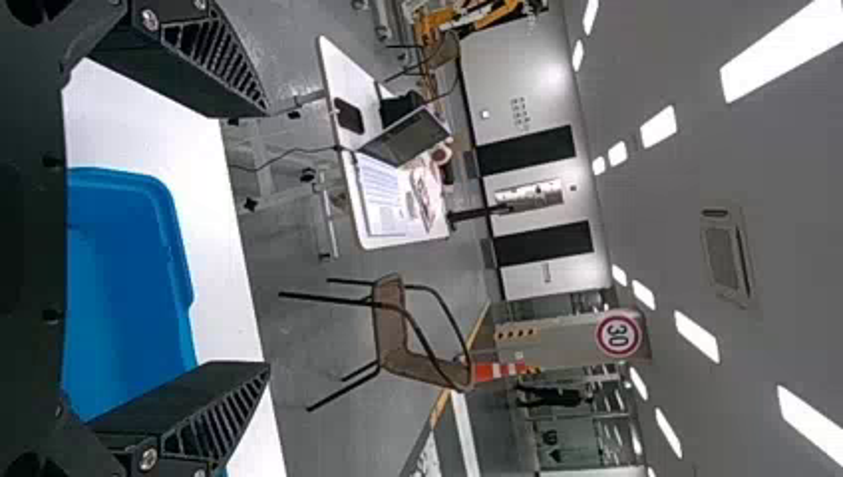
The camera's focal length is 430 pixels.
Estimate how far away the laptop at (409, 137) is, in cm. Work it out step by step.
True size ~ 22.0 cm
Edge pixels: (377, 159), (437, 119)
Size in pixels = sqrt((437 - 377)**2 + (159 - 119)**2) = 72 px
Depth = focal length * true size / size in pixels = 430 * 22.0 / 72 = 131.4 cm
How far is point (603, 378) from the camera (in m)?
9.57
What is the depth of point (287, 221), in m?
2.12
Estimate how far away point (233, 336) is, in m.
0.55
